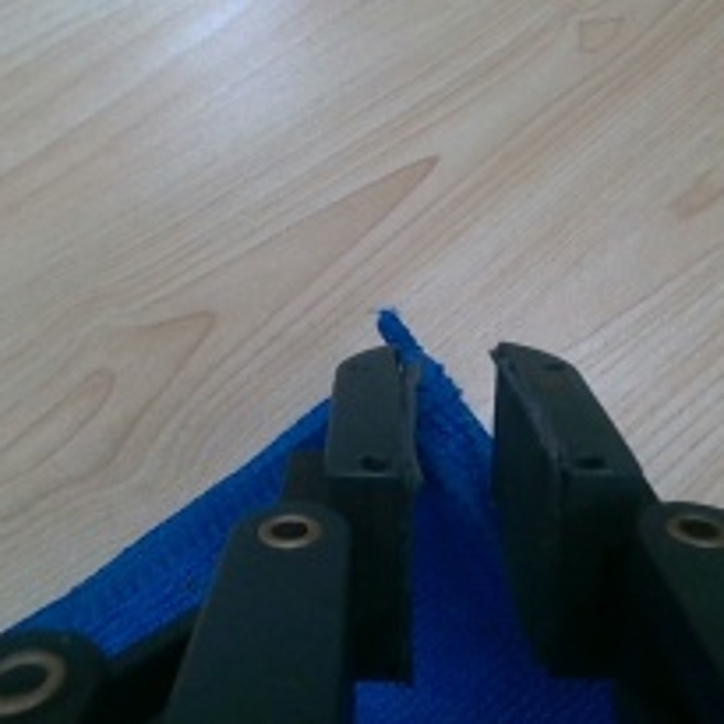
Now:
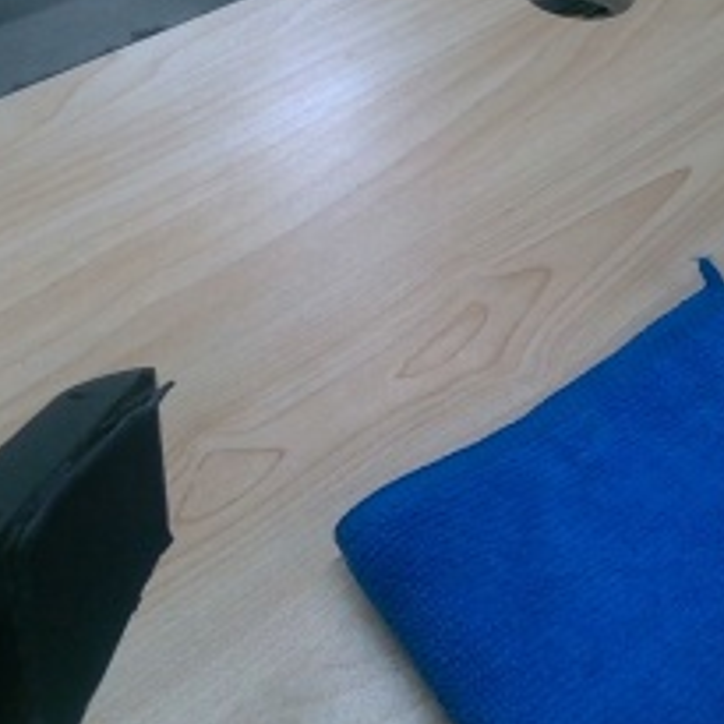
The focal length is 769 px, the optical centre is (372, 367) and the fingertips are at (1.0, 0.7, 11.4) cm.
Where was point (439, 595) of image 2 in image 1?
out of view
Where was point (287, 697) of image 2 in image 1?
out of view
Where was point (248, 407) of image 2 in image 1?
out of view
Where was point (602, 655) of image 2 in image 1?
out of view
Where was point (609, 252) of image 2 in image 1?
[302, 287]
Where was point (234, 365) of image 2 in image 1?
out of view
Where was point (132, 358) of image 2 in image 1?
out of view
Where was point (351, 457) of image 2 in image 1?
out of view
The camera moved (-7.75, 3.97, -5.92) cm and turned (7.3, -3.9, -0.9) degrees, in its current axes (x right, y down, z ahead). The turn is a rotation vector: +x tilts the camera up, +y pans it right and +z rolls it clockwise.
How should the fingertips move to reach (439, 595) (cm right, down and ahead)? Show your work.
Match in image 1: out of view, so can't triangulate
Estimated depth ≈ 16.5 cm
Right of the camera = (x − centre x) × depth / focal length = (439 − 372) × 16.5 / 769 = 1.4 cm
Down from the camera = (y − centre y) × depth / focal length = (595 − 367) × 16.5 / 769 = 4.9 cm
Offset = (right, down, depth) − fingertips = (1.4, 4.9, 16.5) − (1.0, 0.7, 11.4) = (0.4, 4.2, 5.1) cm
Is that point where the fingertips would close? no
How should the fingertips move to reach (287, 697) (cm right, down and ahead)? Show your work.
Match in image 1: out of view, so can't triangulate
Estimated depth ≈ 16.1 cm
Right of the camera = (x − centre x) × depth / focal length = (287 − 372) × 16.1 / 769 = -1.8 cm
Down from the camera = (y − centre y) × depth / focal length = (697 − 367) × 16.1 / 769 = 6.9 cm
Offset = (right, down, depth) − fingertips = (-1.8, 6.9, 16.1) − (1.0, 0.7, 11.4) = (-2.8, 6.2, 4.7) cm
Is that point where the fingertips would close? no
